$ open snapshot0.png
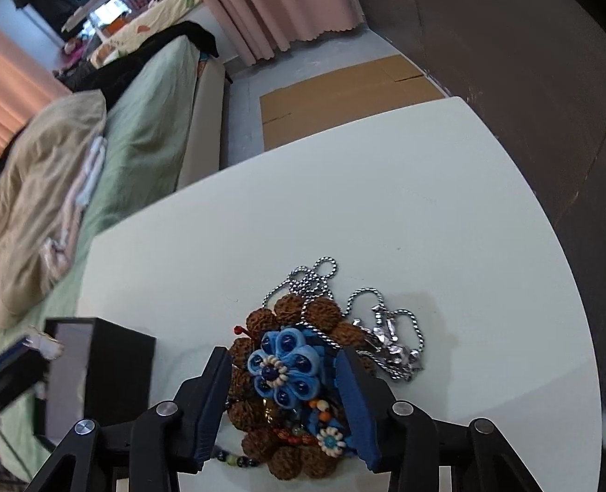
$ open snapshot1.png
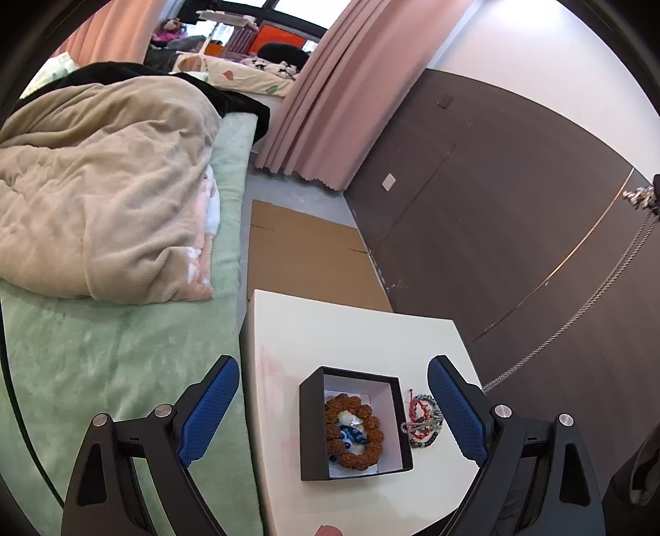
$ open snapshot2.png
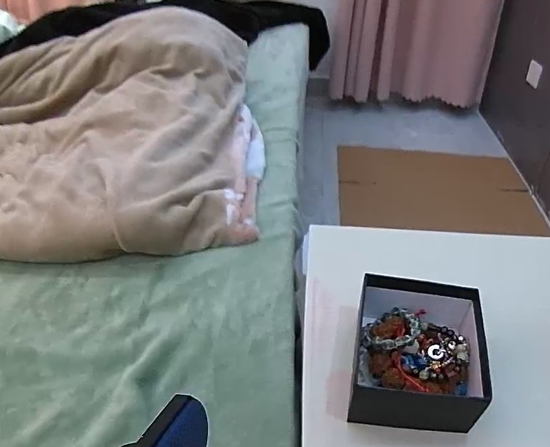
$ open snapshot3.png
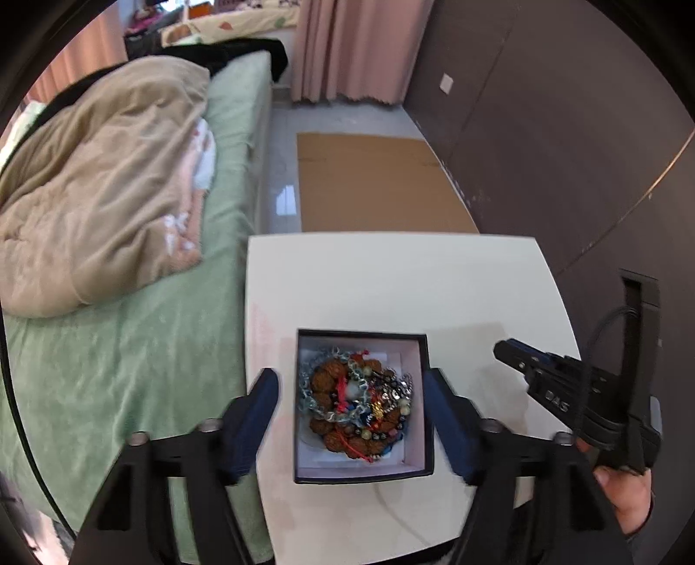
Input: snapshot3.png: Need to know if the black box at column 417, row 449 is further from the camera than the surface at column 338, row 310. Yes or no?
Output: no
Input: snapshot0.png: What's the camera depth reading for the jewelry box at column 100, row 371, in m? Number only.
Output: 0.136
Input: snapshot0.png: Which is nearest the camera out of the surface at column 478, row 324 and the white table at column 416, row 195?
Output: surface at column 478, row 324
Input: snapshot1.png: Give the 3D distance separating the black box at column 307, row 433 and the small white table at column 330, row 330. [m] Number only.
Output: 0.164
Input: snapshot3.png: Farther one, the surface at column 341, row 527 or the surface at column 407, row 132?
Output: surface at column 407, row 132
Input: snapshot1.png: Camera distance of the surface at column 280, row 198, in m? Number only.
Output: 1.422
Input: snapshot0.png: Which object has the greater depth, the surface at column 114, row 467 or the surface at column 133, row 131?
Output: surface at column 133, row 131
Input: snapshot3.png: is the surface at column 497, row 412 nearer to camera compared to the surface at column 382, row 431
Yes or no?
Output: no
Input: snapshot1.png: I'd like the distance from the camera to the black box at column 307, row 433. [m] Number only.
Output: 0.225
